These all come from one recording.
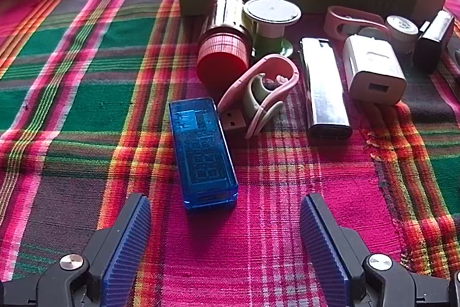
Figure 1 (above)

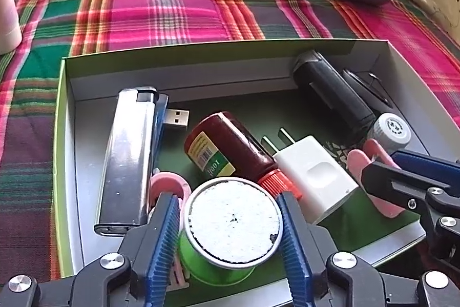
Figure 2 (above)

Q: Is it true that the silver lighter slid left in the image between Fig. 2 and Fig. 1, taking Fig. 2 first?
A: no
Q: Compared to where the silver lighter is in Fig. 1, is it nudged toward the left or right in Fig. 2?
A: left
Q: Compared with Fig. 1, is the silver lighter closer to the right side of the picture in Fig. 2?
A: no
